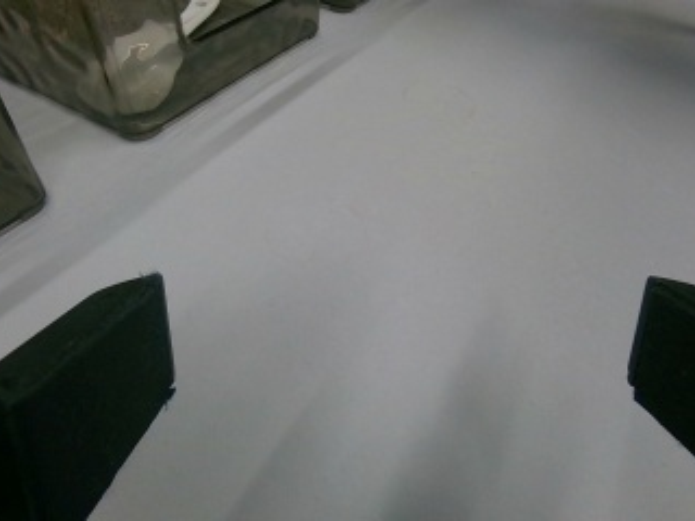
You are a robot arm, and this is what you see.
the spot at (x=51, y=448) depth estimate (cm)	5.7
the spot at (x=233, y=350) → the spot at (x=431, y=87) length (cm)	19.2
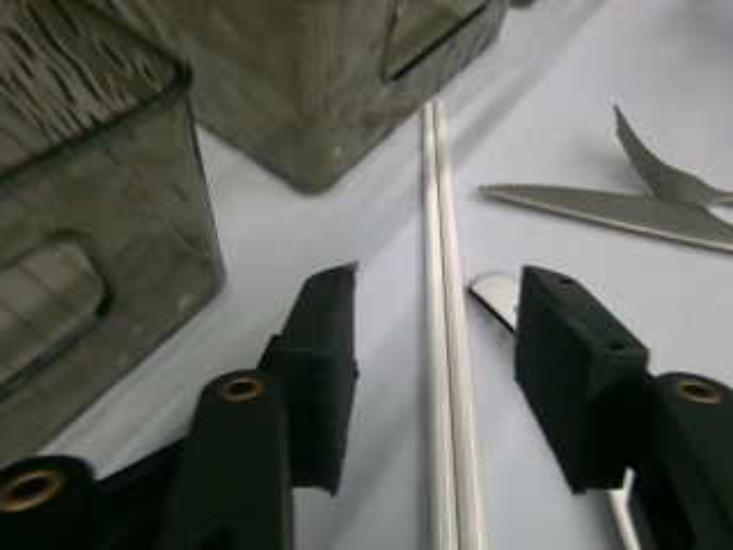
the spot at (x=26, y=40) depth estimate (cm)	14.1
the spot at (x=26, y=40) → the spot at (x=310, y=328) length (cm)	12.6
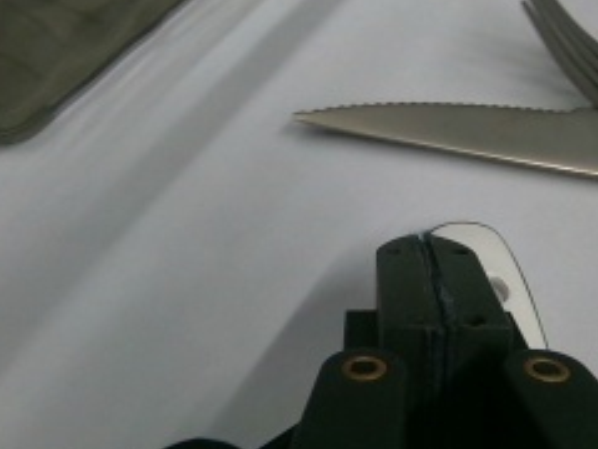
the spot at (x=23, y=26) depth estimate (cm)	11.2
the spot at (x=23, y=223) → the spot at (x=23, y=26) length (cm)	3.9
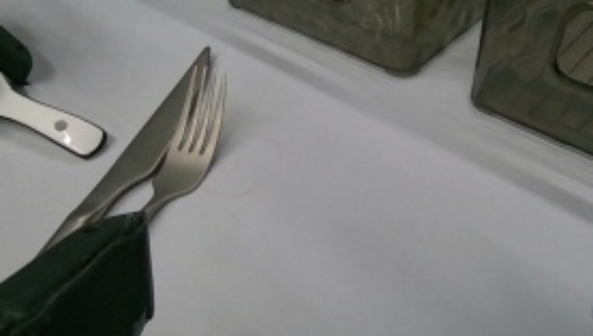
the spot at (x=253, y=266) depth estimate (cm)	17.0
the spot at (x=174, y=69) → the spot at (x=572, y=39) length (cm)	21.6
